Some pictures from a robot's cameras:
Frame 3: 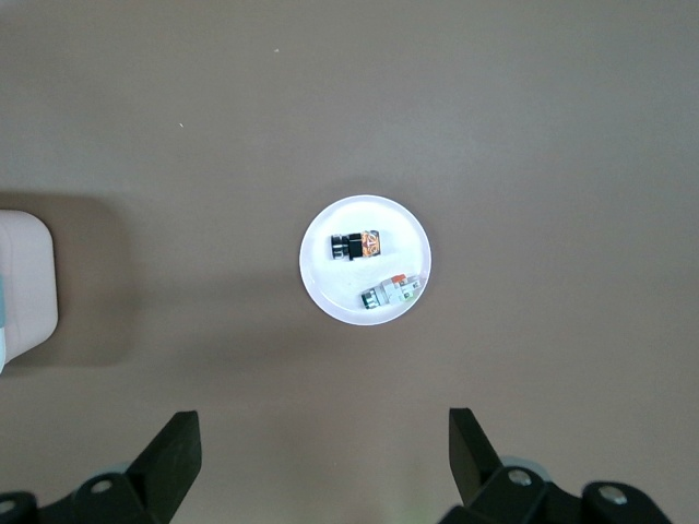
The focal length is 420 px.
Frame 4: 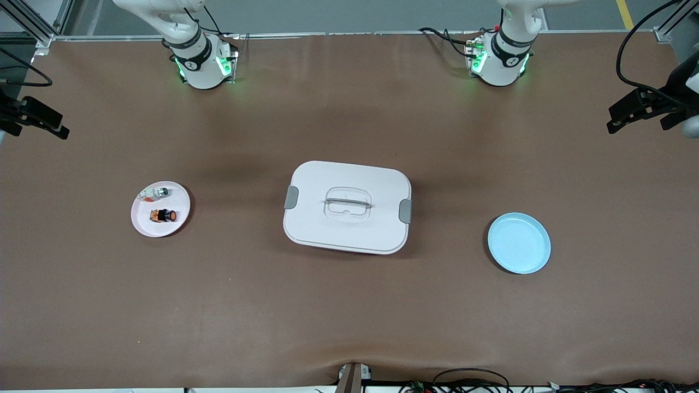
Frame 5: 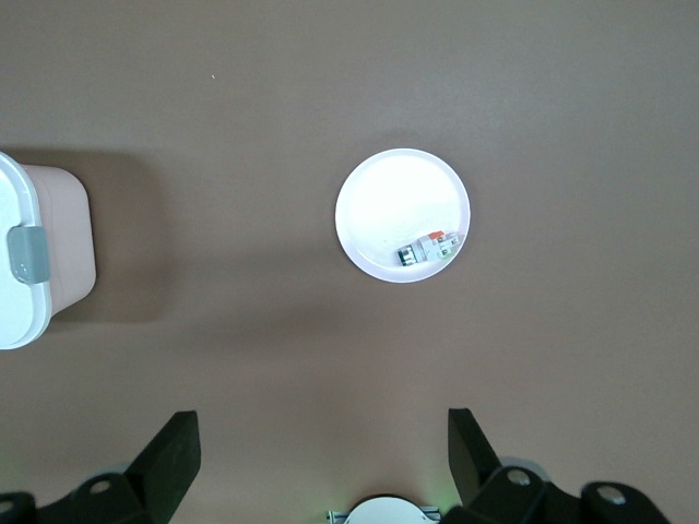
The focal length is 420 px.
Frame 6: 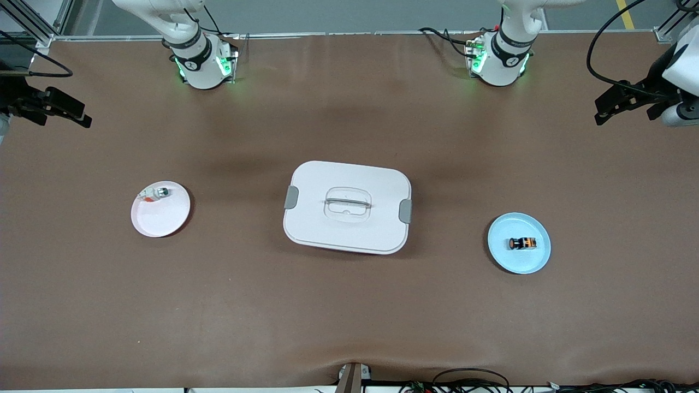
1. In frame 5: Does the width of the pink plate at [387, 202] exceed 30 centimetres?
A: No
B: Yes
A
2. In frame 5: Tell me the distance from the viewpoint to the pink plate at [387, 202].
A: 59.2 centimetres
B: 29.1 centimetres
A
